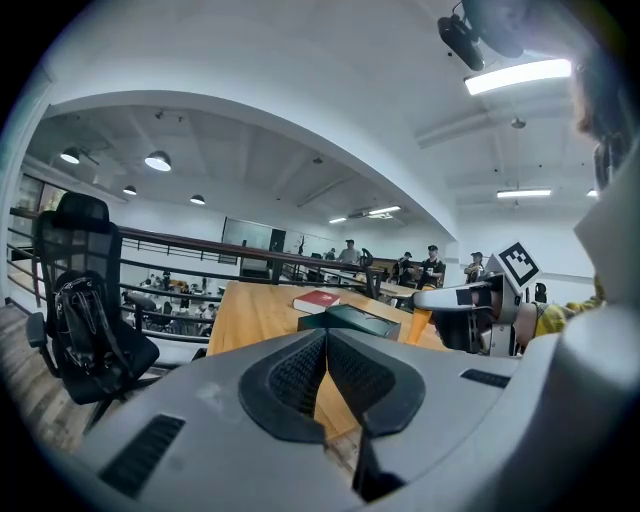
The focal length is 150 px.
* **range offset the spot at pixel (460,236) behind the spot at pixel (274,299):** 2804 millimeters
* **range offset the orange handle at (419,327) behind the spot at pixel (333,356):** 82 millimeters
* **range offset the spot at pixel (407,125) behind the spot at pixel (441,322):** 1876 millimeters
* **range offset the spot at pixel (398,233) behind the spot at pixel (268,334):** 4600 millimeters
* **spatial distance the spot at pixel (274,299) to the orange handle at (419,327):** 704 millimeters
